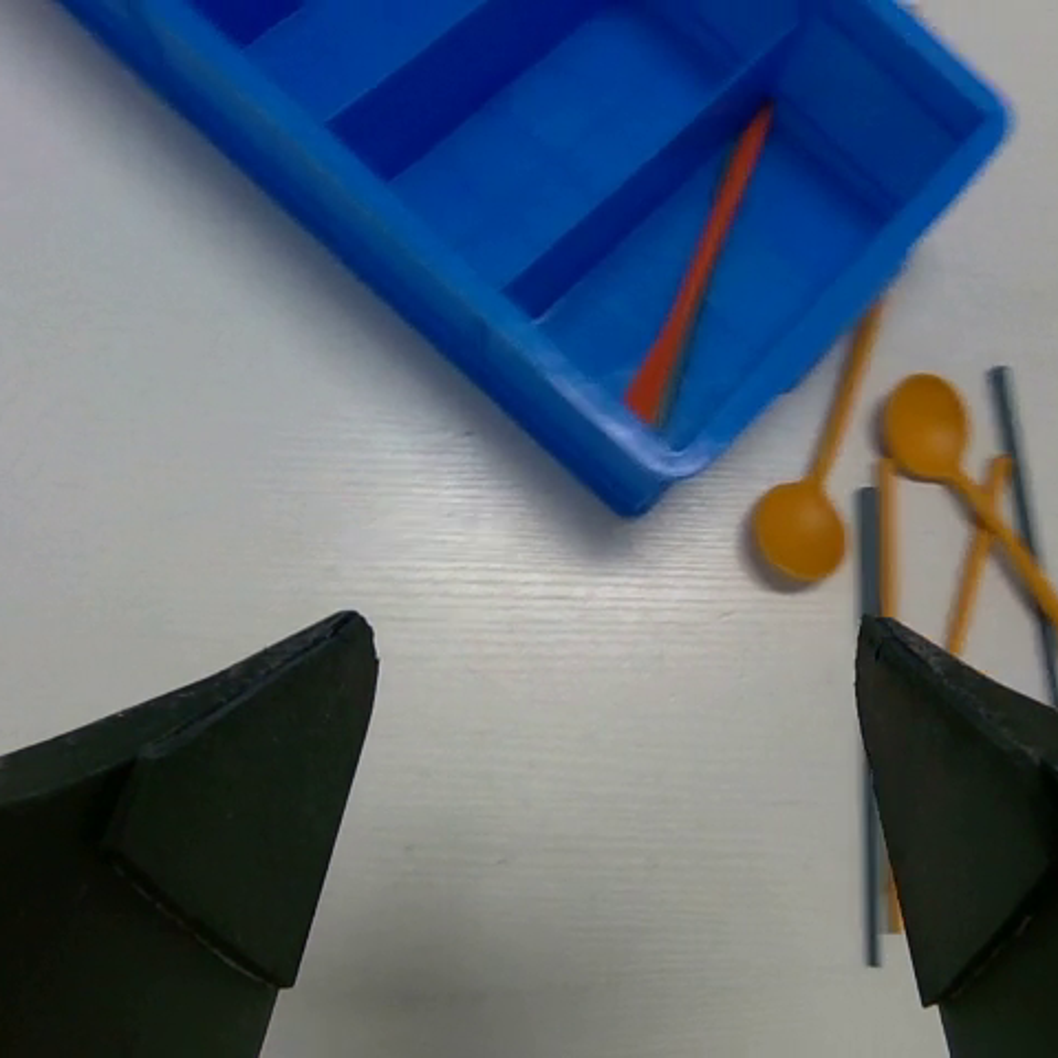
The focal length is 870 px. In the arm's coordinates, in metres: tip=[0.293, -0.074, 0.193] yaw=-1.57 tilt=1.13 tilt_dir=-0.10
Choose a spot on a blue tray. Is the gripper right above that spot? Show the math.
Blue tray: pixel (505, 159)
Going straight down, the gripper lands at: (528, 694)
Offset right in the picture ≈ -0.019 m
Offset up in the picture ≈ 0.219 m
Picture right, in the arm's axes = (cos(yaw), sin(yaw)) = (cos(-1.57), sin(-1.57)) = (0.001, -1.000)
Picture up, in the arm's axes = (-sin(yaw), cos(yaw)) = (1.000, 0.001)
Move = offset right * picture right + offset up * picture up = -0.019 * (0.001, -1.000) + 0.219 * (1.000, 0.001) = (0.219, 0.019) m
Goal = tip + move = (0.293, -0.074) + (0.219, 0.019) = (0.512, -0.055) m
Length of the move = sqrt(0.219^2 + 0.019^2) = 0.220 m
Lined up (within 0.02 m)? 0.220 >= 0.02, so no
